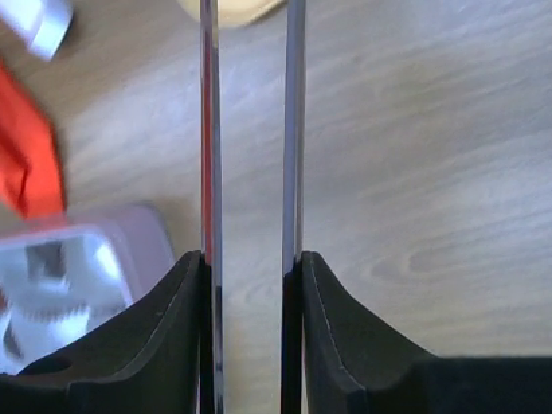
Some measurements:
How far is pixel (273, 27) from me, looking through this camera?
~306 millimetres
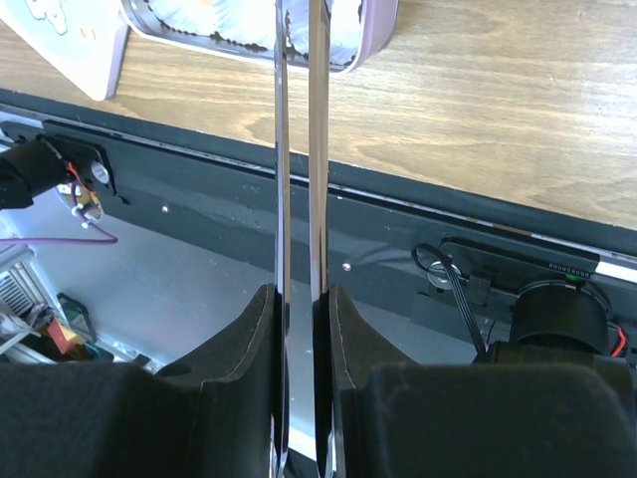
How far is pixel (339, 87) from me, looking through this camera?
~292 millimetres
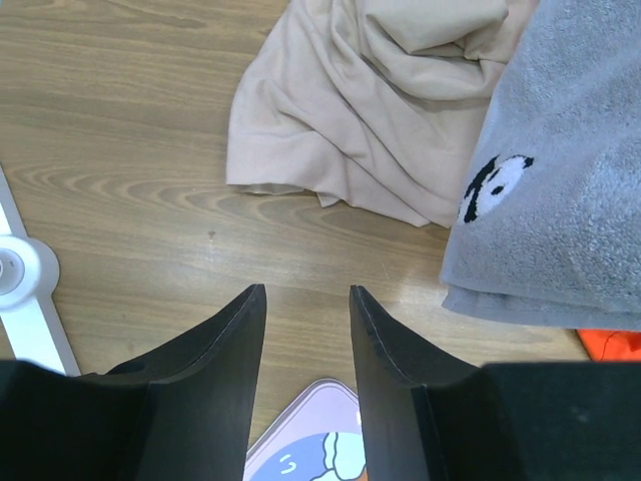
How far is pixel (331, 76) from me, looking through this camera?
~338 millimetres
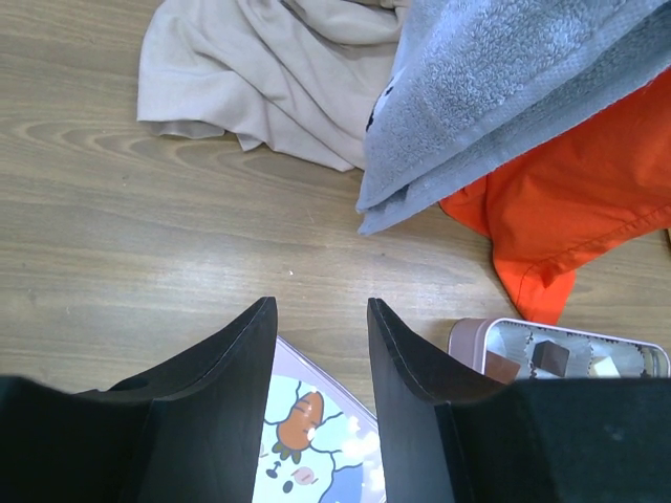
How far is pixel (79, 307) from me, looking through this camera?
~314 millimetres
